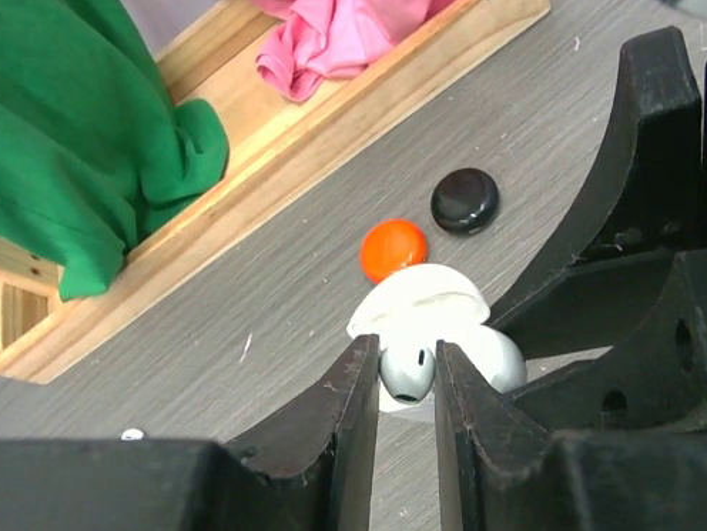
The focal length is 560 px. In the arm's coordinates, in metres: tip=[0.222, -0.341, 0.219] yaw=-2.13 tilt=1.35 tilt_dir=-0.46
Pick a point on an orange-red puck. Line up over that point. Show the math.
Orange-red puck: at (394, 247)
Going straight down, the gripper lands at: (403, 349)
Gap right in the picture ≈ -0.088 m
Gap up in the picture ≈ 0.144 m
Picture right, in the arm's axes = (cos(yaw), sin(yaw)) = (cos(-2.13), sin(-2.13)) = (-0.531, -0.848)
Picture up, in the arm's axes = (-sin(yaw), cos(yaw)) = (0.848, -0.531)
Move = gap right · picture right + gap up · picture up = -0.088 · (-0.531, -0.848) + 0.144 · (0.848, -0.531) = (0.169, -0.002) m
New position = tip + move = (0.222, -0.341) + (0.169, -0.002) = (0.391, -0.343) m
Length of the move = √(0.169² + (-0.002)²) = 0.169 m
Lined up already (within 0.02 m)? 0.169 ≥ 0.02, so no
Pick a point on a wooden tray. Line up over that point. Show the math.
Wooden tray: at (287, 144)
Going straight down, the gripper lands at: (403, 349)
Gap right in the picture ≈ -0.166 m
Gap up in the picture ≈ 0.235 m
Picture right, in the arm's axes = (cos(yaw), sin(yaw)) = (cos(-2.13), sin(-2.13)) = (-0.531, -0.848)
Picture up, in the arm's axes = (-sin(yaw), cos(yaw)) = (0.848, -0.531)
Move = gap right · picture right + gap up · picture up = -0.166 · (-0.531, -0.848) + 0.235 · (0.848, -0.531) = (0.287, 0.016) m
New position = tip + move = (0.222, -0.341) + (0.287, 0.016) = (0.509, -0.325) m
Length of the move = √(0.287² + 0.016²) = 0.287 m
Lined up already (within 0.02 m)? 0.287 ≥ 0.02, so no
